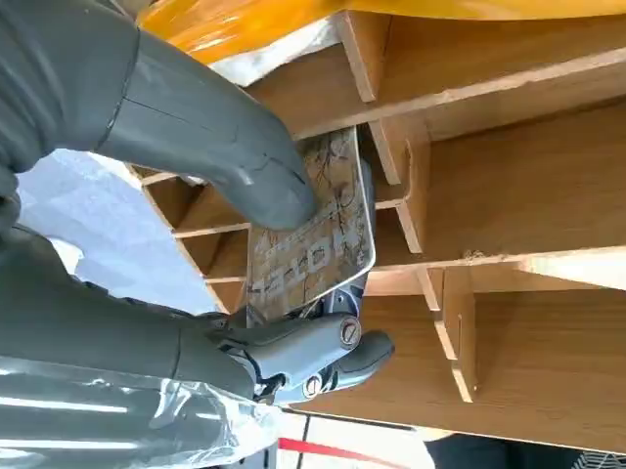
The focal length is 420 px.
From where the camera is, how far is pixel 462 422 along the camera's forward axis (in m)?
0.212

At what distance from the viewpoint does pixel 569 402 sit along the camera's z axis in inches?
7.67

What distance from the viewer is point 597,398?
0.191 meters

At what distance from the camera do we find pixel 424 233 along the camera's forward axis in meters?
0.163

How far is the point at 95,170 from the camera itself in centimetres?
184.3

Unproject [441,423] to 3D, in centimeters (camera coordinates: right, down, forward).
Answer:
(6.6, 9.8, 21.7)

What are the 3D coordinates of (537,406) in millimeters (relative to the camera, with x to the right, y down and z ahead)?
(107, 82, 200)

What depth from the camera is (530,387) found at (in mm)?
206

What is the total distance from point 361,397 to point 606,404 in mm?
121

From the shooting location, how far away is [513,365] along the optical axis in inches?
8.51

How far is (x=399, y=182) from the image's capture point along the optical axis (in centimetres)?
14.6

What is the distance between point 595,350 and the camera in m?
0.203

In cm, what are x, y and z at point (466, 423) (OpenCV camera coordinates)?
(7.7, 9.5, 21.1)
